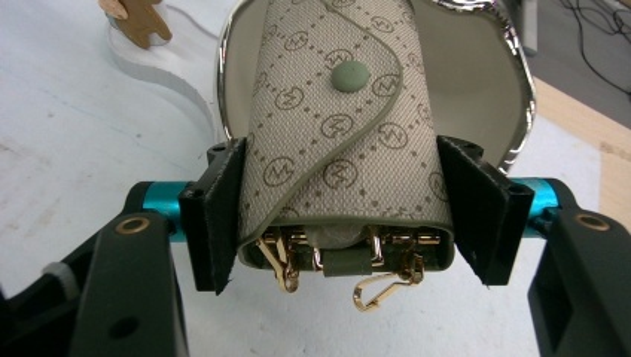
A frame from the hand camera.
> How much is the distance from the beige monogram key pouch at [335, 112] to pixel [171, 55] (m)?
0.159 m
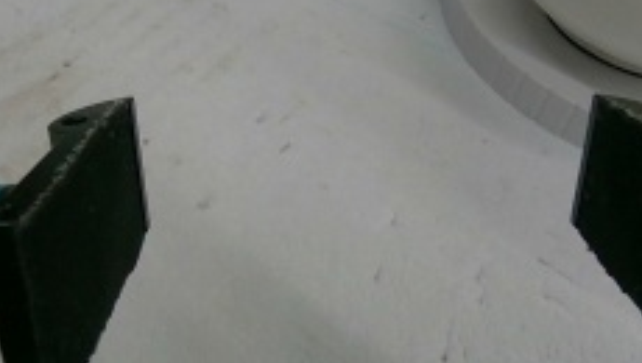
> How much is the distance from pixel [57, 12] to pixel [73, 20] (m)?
0.009 m
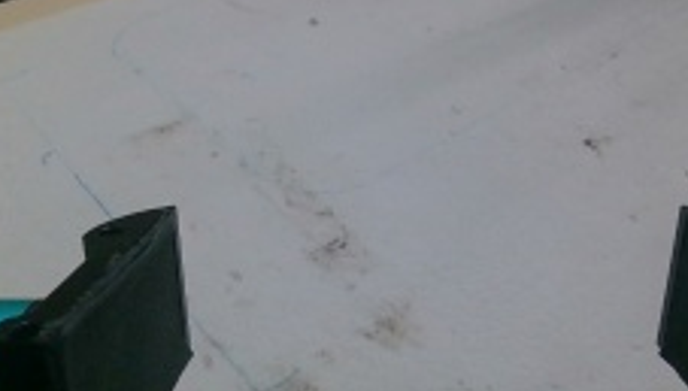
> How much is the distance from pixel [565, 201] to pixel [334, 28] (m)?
0.158 m
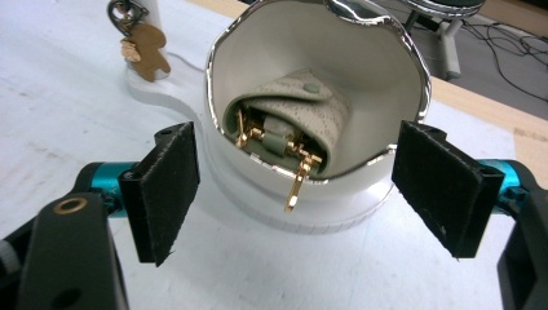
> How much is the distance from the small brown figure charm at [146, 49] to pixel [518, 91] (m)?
1.850 m
